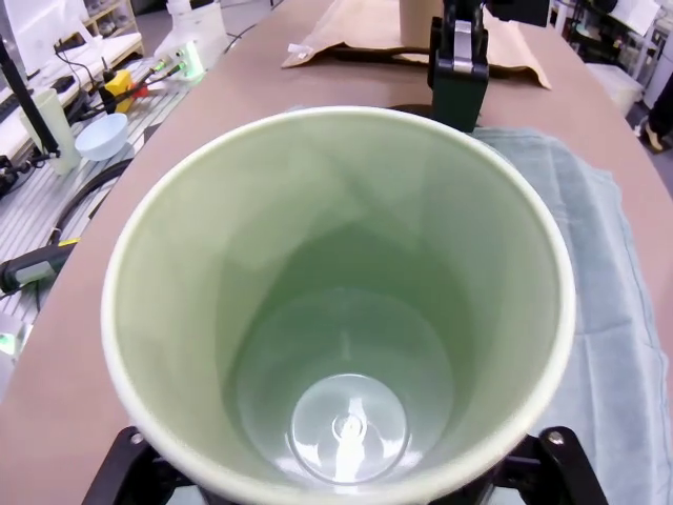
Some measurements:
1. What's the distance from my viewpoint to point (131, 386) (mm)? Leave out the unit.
66
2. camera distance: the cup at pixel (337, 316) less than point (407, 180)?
No.
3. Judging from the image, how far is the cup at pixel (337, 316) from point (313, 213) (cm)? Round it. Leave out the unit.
5
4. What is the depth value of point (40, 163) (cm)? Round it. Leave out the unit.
56
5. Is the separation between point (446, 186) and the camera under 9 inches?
Yes.
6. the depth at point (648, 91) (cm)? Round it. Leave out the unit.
207
